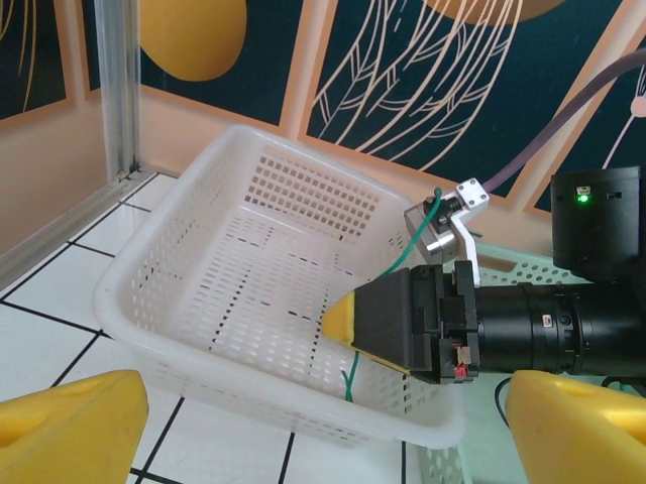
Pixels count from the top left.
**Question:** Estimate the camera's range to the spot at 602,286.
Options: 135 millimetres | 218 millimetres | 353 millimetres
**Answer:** 218 millimetres

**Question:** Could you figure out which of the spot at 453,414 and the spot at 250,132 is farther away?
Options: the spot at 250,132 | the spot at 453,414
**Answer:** the spot at 250,132

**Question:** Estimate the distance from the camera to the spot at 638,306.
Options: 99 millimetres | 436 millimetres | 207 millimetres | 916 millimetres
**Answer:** 207 millimetres

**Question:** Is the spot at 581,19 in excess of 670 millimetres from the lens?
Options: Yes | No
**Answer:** No

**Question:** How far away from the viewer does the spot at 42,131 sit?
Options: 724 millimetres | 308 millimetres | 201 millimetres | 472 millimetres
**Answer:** 472 millimetres

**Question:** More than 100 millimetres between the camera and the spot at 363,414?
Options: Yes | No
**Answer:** Yes

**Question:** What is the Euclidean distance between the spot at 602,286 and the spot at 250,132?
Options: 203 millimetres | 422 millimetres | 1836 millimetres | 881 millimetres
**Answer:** 422 millimetres

